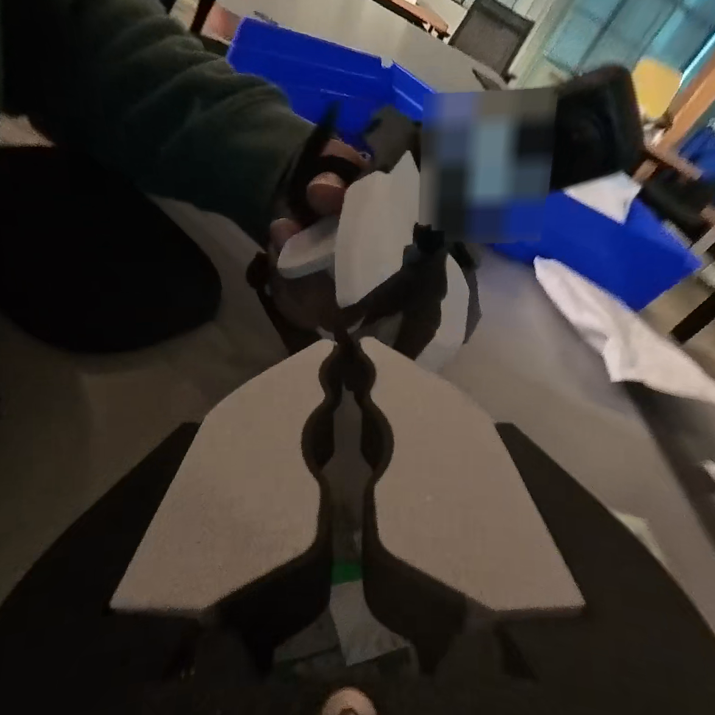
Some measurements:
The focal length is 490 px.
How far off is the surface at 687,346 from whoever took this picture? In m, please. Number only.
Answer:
3.253
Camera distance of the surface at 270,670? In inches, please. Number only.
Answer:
7.2
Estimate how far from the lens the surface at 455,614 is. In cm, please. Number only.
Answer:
6.4
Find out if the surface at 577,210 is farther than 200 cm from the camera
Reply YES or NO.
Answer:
NO
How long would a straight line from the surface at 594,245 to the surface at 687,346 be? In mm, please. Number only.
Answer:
3194
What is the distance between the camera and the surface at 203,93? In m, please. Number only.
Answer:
0.290
